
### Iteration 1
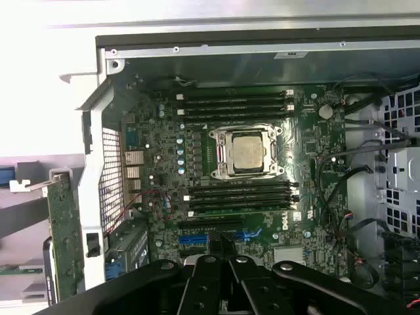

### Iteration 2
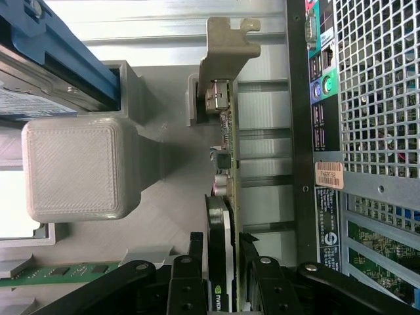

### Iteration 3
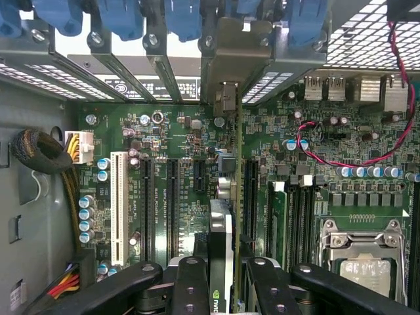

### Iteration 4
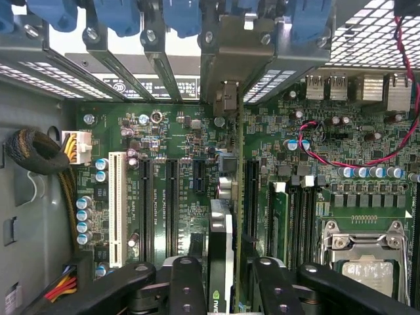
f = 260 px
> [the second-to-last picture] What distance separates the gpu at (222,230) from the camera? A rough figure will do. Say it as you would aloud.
One hundred twenty-five millimetres.
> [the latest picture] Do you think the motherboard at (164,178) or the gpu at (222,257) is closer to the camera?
The gpu.
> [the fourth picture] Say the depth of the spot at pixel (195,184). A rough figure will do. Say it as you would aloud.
Two hundred one millimetres.
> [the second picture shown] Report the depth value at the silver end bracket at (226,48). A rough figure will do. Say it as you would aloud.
Ninety millimetres.
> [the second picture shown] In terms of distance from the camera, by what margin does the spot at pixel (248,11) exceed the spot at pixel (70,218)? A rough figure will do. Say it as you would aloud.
One hundred forty-seven millimetres.
